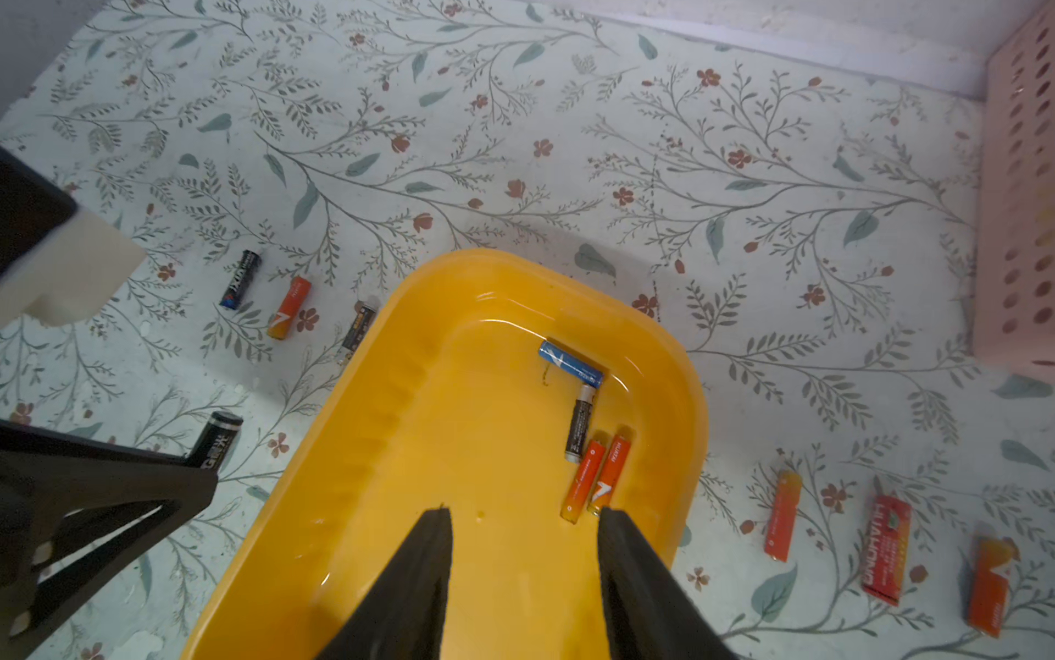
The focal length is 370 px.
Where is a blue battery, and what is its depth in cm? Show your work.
Pixel: (570, 364)
Endpoints: (540, 347), (602, 383)
Span in pixels = √((602 - 540)² + (383 - 347)²) = 72 px
Actual span ≈ 4.4 cm
Distance = focal length × actual span / span in pixels = 370 × 4.4 / 72 = 22.6 cm
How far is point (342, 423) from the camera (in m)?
0.184
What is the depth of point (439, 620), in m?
0.080
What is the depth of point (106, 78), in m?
0.358
